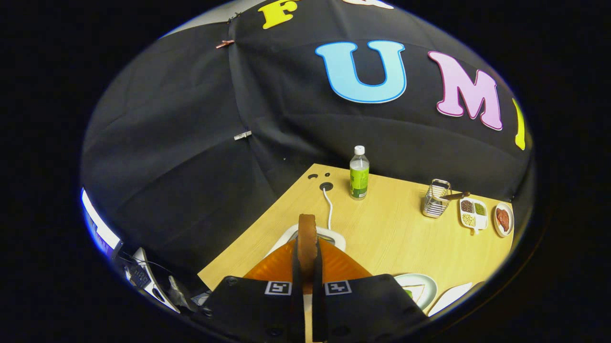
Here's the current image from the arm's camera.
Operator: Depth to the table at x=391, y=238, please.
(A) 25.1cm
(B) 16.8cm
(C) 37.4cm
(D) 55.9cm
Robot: C
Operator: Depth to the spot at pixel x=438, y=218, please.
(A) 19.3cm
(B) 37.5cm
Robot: B
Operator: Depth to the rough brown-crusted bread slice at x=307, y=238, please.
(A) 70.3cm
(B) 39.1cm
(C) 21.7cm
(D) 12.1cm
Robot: D
